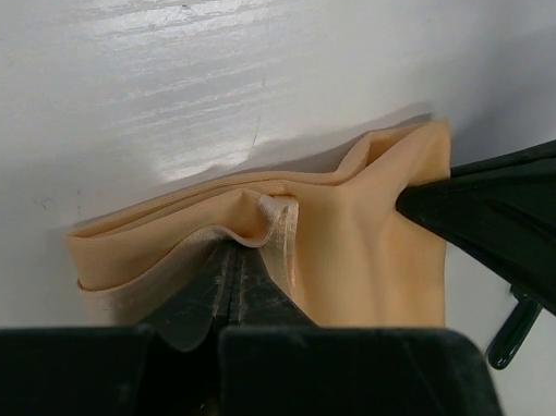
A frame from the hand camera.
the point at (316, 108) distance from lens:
0.154 m
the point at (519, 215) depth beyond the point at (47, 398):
0.136 m
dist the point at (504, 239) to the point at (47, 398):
0.177 m
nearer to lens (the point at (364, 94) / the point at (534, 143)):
The point at (364, 94)
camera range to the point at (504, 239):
0.172 m
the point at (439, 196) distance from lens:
0.178 m
